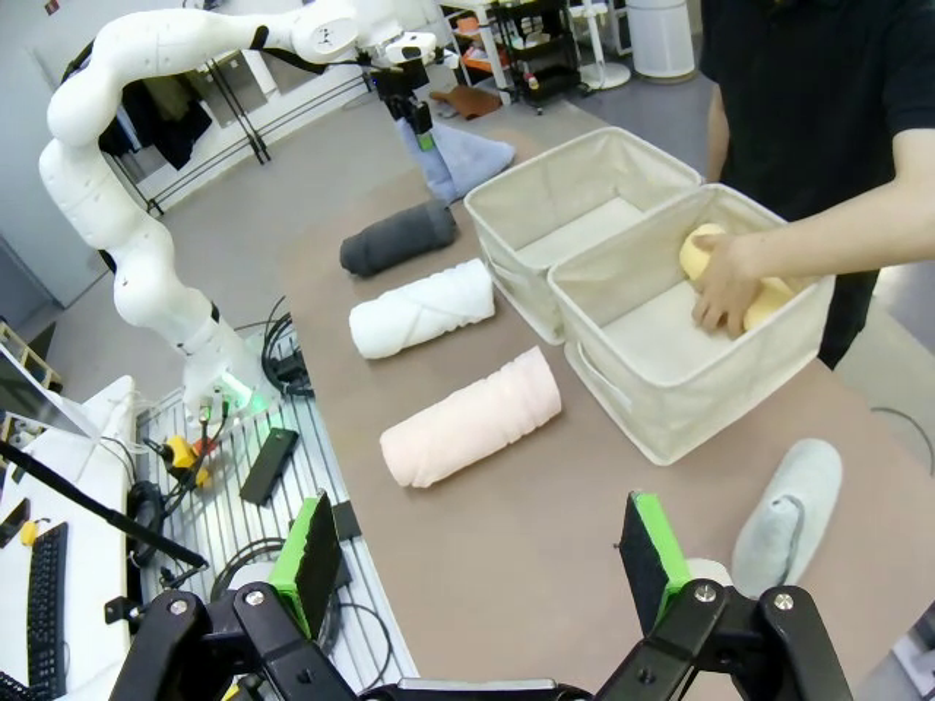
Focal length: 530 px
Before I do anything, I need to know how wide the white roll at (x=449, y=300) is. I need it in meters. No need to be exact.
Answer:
Approximately 0.08 meters
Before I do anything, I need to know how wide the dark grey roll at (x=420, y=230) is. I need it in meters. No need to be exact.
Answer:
Approximately 0.08 meters
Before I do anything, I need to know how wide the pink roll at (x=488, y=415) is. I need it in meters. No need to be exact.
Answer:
Approximately 0.08 meters
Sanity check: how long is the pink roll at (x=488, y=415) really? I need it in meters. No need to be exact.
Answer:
Approximately 0.21 meters
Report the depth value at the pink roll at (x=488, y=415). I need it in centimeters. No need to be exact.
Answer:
Approximately 59 centimeters
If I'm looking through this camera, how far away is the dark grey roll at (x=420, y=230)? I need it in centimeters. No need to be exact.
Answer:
Approximately 87 centimeters
